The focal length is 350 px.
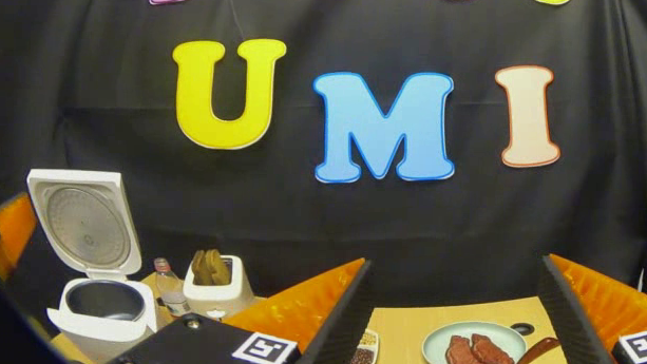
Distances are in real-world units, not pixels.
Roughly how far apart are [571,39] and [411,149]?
0.61 metres

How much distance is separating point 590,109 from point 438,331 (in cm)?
77.0

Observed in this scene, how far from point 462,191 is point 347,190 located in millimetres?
284

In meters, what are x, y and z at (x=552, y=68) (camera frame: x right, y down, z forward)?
(0.605, -0.344, 0.713)

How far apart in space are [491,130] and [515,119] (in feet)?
0.24

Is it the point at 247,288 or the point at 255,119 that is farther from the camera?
the point at 255,119

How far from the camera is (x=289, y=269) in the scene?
0.88 metres

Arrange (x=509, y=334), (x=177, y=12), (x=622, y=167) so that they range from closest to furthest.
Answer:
(x=509, y=334), (x=622, y=167), (x=177, y=12)

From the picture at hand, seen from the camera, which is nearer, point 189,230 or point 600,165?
point 600,165

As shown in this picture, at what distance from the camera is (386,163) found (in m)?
0.81

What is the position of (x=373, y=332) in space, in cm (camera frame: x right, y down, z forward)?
(7.1, 36.4, 65.9)

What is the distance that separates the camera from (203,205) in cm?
90.1

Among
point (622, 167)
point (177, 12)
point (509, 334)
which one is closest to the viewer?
point (509, 334)

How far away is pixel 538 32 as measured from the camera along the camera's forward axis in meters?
0.71

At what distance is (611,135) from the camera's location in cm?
67.2

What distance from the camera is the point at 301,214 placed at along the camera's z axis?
0.86 m

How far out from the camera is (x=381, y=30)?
0.78 meters

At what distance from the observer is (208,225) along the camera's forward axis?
907mm

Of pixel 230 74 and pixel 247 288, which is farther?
pixel 230 74

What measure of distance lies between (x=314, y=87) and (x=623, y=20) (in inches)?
38.25

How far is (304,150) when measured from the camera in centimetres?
83.8

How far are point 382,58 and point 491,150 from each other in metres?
0.38

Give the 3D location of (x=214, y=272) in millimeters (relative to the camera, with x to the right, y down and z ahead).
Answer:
(-234, 209, 647)
